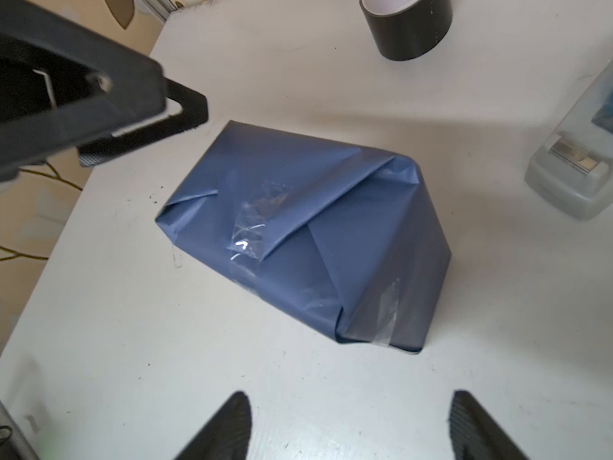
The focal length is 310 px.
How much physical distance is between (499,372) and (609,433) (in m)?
0.059

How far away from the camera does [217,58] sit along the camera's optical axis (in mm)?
525

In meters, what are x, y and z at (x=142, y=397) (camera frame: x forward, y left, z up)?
(0.361, 0.175, -0.172)

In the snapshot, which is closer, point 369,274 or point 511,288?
point 369,274

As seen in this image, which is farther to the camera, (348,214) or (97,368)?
(97,368)

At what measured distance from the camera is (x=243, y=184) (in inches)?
6.37

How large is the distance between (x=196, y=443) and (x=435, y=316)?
0.187m

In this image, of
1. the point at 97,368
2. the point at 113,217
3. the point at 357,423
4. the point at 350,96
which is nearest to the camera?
the point at 357,423

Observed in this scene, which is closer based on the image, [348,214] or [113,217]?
[348,214]

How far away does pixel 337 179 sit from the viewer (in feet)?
0.428

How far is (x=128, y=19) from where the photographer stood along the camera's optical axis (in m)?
0.705

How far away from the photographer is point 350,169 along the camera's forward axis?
130mm

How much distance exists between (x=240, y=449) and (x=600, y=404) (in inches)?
7.84

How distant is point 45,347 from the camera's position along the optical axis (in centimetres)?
50.9

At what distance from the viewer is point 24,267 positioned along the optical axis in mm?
640

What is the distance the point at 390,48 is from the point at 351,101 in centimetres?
6.2

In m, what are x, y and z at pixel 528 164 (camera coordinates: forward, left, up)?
(0.211, -0.170, 0.047)

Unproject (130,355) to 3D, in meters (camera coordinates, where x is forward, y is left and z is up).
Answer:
(0.395, 0.204, -0.140)

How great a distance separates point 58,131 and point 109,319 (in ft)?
1.337

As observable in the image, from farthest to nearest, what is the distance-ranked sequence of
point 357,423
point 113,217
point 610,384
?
1. point 113,217
2. point 357,423
3. point 610,384

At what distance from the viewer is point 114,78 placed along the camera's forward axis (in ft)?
0.355

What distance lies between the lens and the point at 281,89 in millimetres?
406

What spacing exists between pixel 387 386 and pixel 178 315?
10.05 inches
